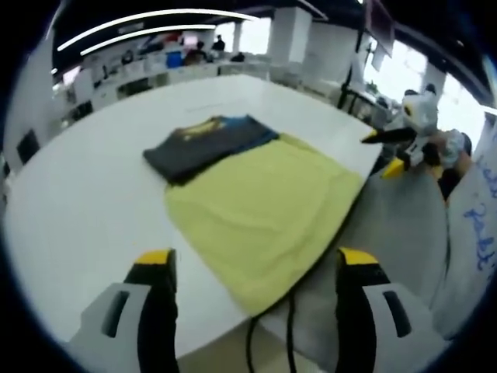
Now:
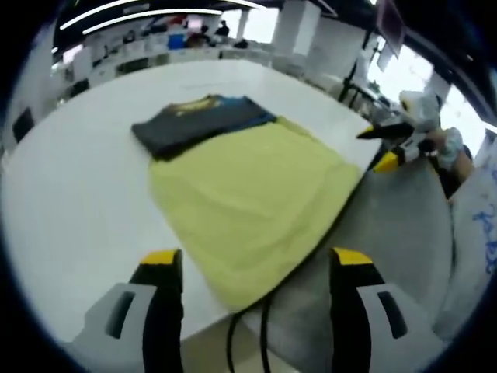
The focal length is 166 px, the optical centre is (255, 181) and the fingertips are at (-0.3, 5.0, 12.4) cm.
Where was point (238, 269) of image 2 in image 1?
[254, 278]
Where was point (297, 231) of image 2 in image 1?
[304, 242]
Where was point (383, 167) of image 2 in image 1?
[390, 173]
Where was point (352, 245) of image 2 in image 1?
[358, 246]
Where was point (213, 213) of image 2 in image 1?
[227, 230]
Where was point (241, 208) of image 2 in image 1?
[253, 224]
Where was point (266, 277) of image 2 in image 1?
[279, 283]
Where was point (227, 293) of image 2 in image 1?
[245, 300]
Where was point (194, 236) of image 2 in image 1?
[211, 252]
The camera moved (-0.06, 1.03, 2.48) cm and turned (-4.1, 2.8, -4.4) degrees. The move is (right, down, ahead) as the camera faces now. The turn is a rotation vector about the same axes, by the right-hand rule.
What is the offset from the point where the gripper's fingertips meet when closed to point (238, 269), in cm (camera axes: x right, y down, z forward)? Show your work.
Same point in image 1: (254, 278)
Lens distortion: too large to triangulate
Estimated depth ≈ 16.2 cm
Right of the camera ≈ -1.8 cm
Down from the camera ≈ 9.5 cm
Offset = (right, down, depth) - fingertips = (-1.8, 9.5, 16.2) - (-0.3, 5.0, 12.4) = (-1.5, 4.5, 3.8) cm
Would closing now pinch that exact spot? no
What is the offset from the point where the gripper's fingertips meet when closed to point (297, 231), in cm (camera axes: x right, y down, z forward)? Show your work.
Same point in image 1: (304, 242)
Lens distortion: small
Corrected for the turn = (304, 242) rotated by (4.1, -2.8, 4.4) degrees = (290, 231)
Shift in x = 290 - 297 = -7 px, too small to triangulate
Estimated depth ≈ 20.8 cm
Right of the camera ≈ 5.6 cm
Down from the camera ≈ 6.7 cm
Offset = (right, down, depth) - fingertips = (5.6, 6.7, 20.8) - (-0.3, 5.0, 12.4) = (5.9, 1.7, 8.4) cm
Would closing now pinch that exact spot? no
